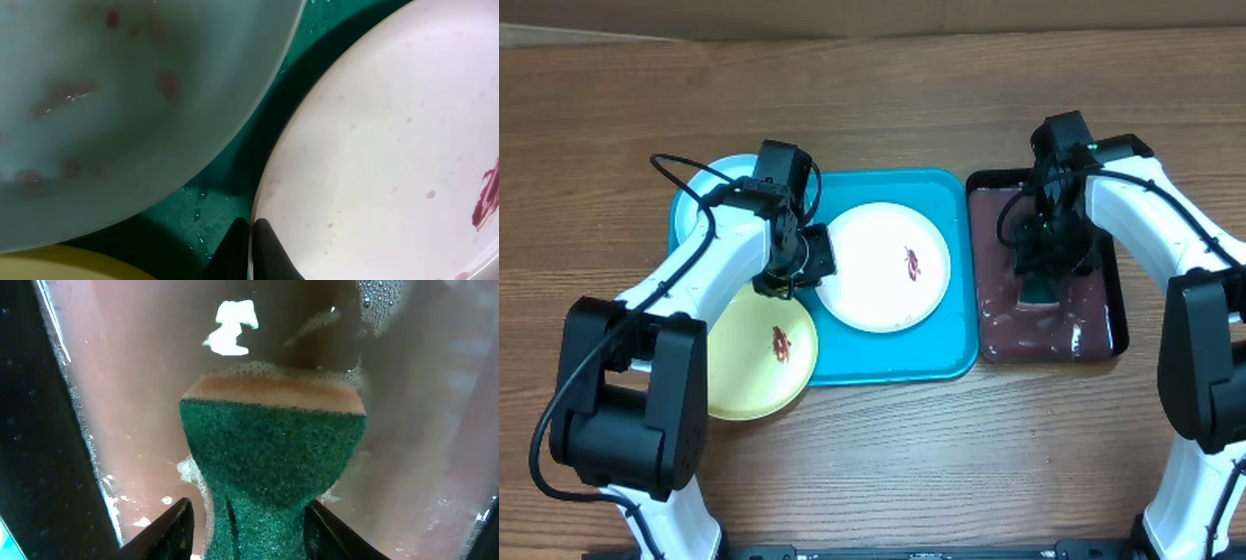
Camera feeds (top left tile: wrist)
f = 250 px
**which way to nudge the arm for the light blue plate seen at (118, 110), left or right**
Left for the light blue plate seen at (118, 110).

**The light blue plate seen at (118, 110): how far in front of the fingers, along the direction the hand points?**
Estimated 10 millimetres.

